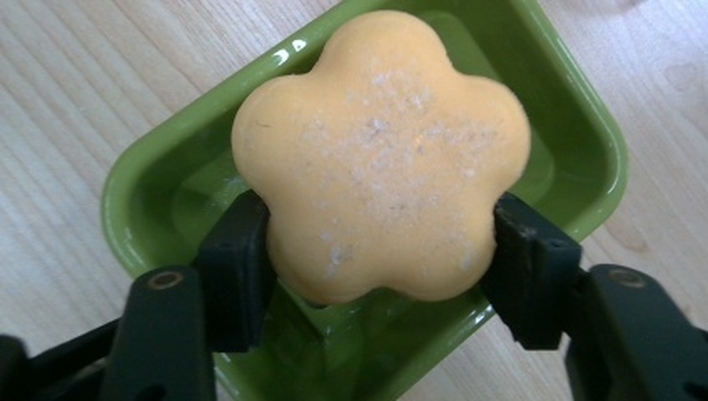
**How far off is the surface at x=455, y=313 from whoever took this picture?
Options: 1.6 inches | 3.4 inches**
3.4 inches

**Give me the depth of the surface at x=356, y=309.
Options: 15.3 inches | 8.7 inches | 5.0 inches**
5.0 inches

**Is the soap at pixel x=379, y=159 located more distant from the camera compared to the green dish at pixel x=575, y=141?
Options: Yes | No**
No

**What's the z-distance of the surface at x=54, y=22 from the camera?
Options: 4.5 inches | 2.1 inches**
4.5 inches

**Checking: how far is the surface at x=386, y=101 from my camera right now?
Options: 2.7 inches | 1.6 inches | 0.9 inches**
2.7 inches

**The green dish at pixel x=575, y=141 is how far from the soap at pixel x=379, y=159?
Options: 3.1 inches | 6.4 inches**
3.1 inches

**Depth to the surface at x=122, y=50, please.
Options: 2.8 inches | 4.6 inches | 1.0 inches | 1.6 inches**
4.6 inches

